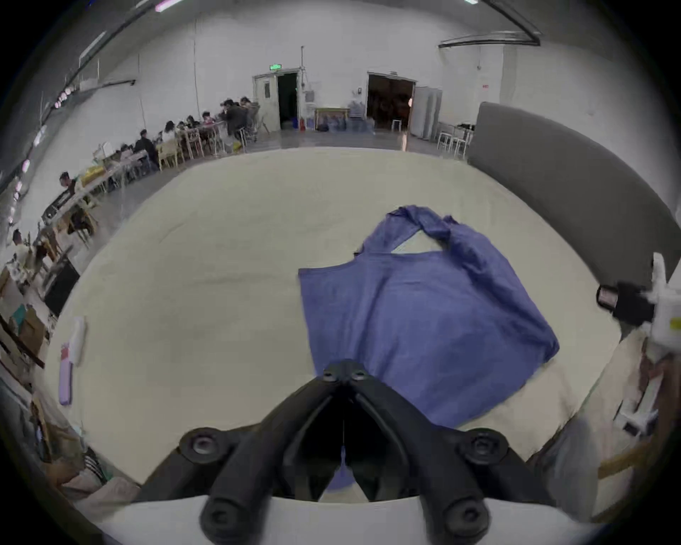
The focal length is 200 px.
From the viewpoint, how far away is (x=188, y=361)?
0.692 feet

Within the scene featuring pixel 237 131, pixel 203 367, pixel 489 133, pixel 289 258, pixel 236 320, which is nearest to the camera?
pixel 203 367

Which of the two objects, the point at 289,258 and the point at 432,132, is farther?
the point at 432,132

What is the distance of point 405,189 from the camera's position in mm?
616

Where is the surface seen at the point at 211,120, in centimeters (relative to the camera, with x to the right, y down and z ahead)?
(-299.4, -354.1, 312.7)

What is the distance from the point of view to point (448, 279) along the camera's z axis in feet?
1.104

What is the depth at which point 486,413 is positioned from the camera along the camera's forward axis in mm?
147

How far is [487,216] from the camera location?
54.0 cm

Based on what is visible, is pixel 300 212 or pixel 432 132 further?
pixel 432 132

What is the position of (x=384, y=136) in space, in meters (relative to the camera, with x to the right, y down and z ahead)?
(1.267, -4.002, 4.934)

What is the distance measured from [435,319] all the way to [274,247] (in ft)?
1.045

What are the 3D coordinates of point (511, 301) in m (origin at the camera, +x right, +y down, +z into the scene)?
(0.302, 0.049, 0.272)

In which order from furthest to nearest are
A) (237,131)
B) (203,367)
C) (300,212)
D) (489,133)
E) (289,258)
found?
(237,131), (489,133), (300,212), (289,258), (203,367)

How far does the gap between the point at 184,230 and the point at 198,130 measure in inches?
192.77

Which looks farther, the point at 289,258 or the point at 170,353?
the point at 289,258

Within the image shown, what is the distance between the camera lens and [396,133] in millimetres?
5654

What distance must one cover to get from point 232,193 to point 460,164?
51.84 inches

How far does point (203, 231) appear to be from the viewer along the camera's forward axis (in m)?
0.424

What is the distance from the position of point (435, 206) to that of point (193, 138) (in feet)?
17.610

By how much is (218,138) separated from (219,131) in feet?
0.598

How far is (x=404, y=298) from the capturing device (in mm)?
304

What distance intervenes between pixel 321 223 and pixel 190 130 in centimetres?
528.9

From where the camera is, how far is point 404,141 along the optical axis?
4.516 m
